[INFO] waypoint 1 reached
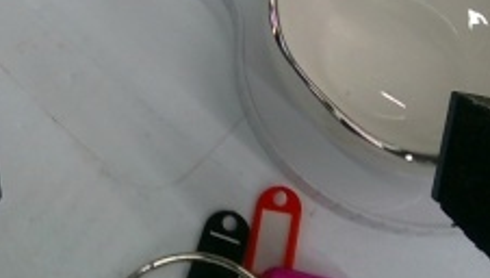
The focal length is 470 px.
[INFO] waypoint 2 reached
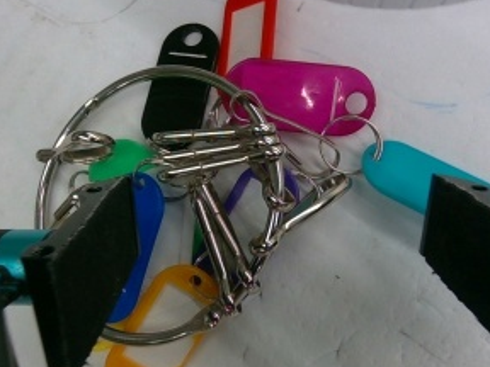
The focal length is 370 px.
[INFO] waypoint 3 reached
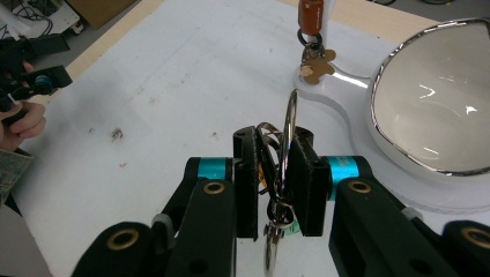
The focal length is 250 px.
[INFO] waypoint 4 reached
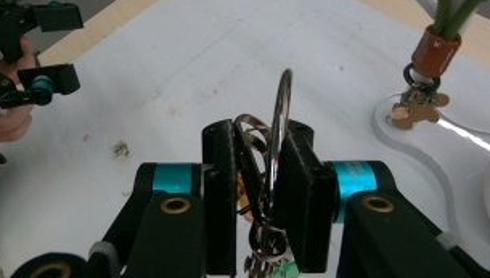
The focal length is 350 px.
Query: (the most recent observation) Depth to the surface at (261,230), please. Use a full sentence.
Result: The z-distance from the camera to the surface at (261,230) is 9.9 cm.
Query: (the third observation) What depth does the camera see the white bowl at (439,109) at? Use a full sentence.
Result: Measured from the camera, the white bowl at (439,109) is 26.0 cm away.
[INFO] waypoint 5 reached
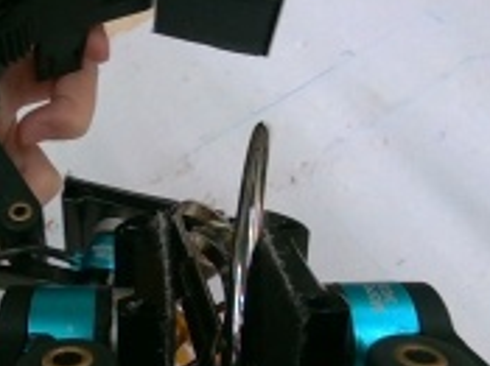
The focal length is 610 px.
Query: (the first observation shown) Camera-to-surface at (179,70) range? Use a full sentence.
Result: From where the picture was taken, the surface at (179,70) is about 24.5 cm away.
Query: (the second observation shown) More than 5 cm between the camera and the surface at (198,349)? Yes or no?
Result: yes
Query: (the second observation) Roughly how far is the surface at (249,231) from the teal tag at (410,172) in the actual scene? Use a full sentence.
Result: As the crow flies, the surface at (249,231) to the teal tag at (410,172) is 5.2 cm.
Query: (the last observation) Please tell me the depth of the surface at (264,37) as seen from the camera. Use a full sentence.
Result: Judging by eye, the surface at (264,37) is 21.5 cm from the camera.
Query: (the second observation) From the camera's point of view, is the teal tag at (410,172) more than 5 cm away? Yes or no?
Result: yes
